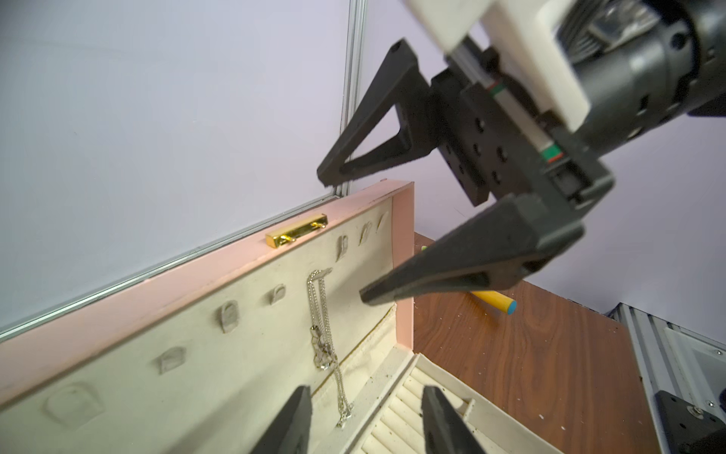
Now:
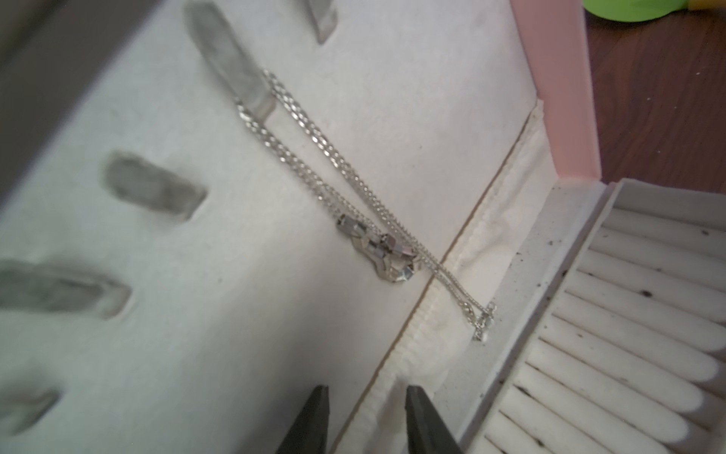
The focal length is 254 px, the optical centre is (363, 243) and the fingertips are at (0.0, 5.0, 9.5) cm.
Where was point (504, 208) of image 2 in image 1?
[371, 348]
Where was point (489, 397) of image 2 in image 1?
out of view
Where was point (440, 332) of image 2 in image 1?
[325, 408]
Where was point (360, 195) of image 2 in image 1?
[323, 319]
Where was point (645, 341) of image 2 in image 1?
[415, 437]
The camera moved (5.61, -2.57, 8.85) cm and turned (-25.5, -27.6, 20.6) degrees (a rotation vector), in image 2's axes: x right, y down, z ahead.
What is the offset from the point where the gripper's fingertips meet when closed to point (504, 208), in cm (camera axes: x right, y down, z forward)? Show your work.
In image 1: (371, 348)
Lens distortion: small, but non-square pixels can throw off triangulation
Depth by eye ~ 13.6 cm
Right of the camera = (x - centre x) * depth / focal length = (504 - 363) * 13.6 / 254 = 7.5 cm
Down from the camera = (y - centre y) * depth / focal length = (208 - 243) * 13.6 / 254 = -1.9 cm
From the fingertips = (right, down, depth) - fingertips = (7.5, -1.9, 13.6) - (0.0, 5.0, 9.5) = (7.5, -6.9, 4.1) cm
Between the fingers? no
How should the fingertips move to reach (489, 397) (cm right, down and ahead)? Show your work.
In image 1: out of view, so can't triangulate
Depth by eye ~ 12.7 cm
Right of the camera ~ 6.3 cm
Down from the camera ~ 7.2 cm
From the fingertips = (right, down, depth) - fingertips = (6.3, 7.2, 12.7) - (0.0, 5.0, 9.5) = (6.3, 2.2, 3.2) cm
Between the fingers? no
